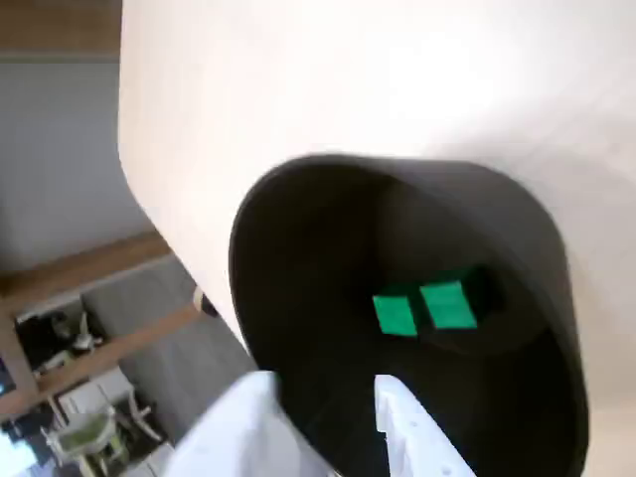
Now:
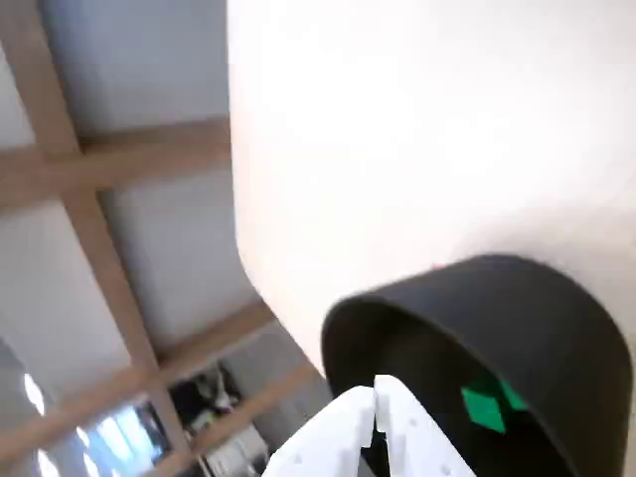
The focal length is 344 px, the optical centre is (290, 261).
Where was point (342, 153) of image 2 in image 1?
[298, 63]
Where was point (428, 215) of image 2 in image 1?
[388, 146]
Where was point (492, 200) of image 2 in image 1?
[462, 132]
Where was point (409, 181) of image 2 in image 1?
[374, 104]
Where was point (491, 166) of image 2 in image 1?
[470, 93]
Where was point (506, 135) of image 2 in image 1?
[494, 58]
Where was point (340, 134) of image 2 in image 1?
[299, 38]
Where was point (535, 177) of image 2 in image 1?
[514, 109]
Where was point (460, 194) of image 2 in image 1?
[429, 123]
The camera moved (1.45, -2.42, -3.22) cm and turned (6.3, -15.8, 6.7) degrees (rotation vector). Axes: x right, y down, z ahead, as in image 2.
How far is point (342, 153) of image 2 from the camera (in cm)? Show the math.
Match in image 1: (298, 63)
Lens distortion: small
Without the rotation = (298, 63) rotated by (-6.3, 15.8, -6.7) degrees = (372, 100)
Disparity in y = 100 − 153 = -53 px
Pixels from centre = 100 − 261 = -161 px
Depth = (focal length × move down − pixels from centre × move ahead) / disparity = (344 × (-2.42) − (-161) × (-3.22)) / (-53) = (-832.48 − 518.42) / (-53) = -1350.9 / (-53) = 25.5 cm
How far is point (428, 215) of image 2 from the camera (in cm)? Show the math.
Match in image 1: (388, 146)
Lens distortion: small
Without the rotation = (388, 146) rotated by (-6.3, 15.8, -6.7) degrees = (483, 158)
Disparity in y = 158 − 215 = -57 px
Pixels from centre = 158 − 261 = -103 px
Depth = (focal length × move down − pixels from centre × move ahead) / disparity = (344 × (-2.42) − (-103) × (-3.22)) / (-57) = (-832.48 − 331.66) / (-57) = -1164.14 / (-57) = 20.4 cm
